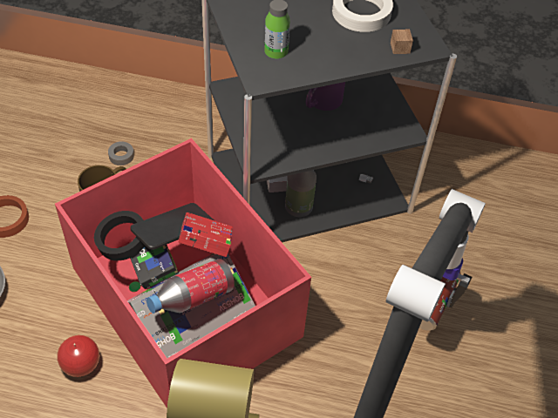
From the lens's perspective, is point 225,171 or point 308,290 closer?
point 308,290

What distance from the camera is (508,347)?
1.62m

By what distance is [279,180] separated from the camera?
1803mm

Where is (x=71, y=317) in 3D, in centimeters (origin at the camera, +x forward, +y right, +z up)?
(162.4, -41.3, -21.7)

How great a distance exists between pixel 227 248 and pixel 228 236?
3.1cm

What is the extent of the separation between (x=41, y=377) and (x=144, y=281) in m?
0.27

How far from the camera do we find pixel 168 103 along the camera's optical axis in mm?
1997

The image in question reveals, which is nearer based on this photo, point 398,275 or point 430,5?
point 398,275

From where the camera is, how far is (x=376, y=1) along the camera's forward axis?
5.025ft

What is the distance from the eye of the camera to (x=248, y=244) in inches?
63.62

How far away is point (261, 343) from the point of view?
4.962 ft

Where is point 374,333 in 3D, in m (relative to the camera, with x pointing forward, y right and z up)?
(1.631, 0.191, -0.249)

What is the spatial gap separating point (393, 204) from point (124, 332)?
66.7 cm

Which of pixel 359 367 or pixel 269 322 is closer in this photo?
pixel 269 322

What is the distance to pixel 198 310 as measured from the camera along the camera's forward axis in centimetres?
152.5

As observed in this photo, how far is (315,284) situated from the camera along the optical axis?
169.6 cm

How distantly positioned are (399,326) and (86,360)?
0.69m
